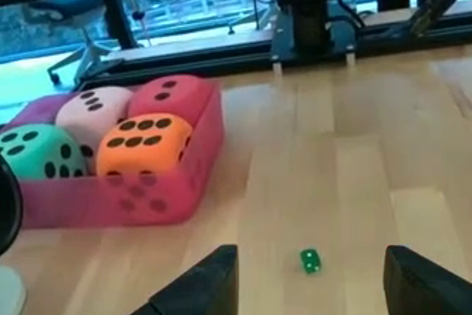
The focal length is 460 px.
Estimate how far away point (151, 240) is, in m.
0.450
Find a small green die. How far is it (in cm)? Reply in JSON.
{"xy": [309, 254], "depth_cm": 38.1}
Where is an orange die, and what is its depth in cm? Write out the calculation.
Location: (144, 143)
Edges: (100, 145), (188, 141)
Size in the image = √((188 − 100)² + (145 − 141)²) = 88 px
Physical size ≈ 8.5 cm
Distance = focal length × physical size ÷ size in the image = 460 × 8.5 ÷ 88 = 44.4 cm
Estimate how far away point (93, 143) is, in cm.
50.5
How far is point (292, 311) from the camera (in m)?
0.356
